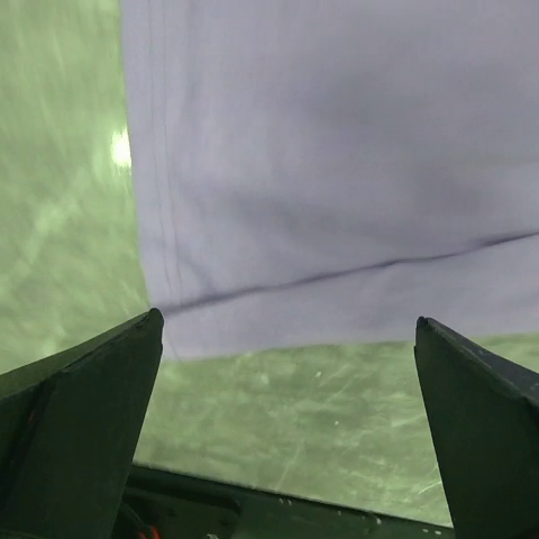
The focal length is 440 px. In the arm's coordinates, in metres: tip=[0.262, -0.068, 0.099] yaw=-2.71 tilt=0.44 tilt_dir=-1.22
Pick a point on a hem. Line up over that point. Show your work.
Hem: pixel (163, 168)
Where the gripper would land: (288, 230)
Error right in the picture ~ -0.062 m
Error up in the picture ~ 0.032 m
Picture right, in the arm's axes = (cos(yaw), sin(yaw)) = (cos(-2.71), sin(-2.71)) = (-0.908, -0.418)
Picture up, in the arm's axes = (-sin(yaw), cos(yaw)) = (0.418, -0.908)
Move = error right * picture right + error up * picture up = -0.062 * (-0.908, -0.418) + 0.032 * (0.418, -0.908) = (0.070, -0.003) m
Goal = tip + move = (0.262, -0.068) + (0.070, -0.003) = (0.332, -0.071) m
Length of the move = sqrt(0.070**2 + (-0.003)**2) = 0.070 m
Lined up before the move (within 0.02 m)? 0.070 >= 0.02, so no
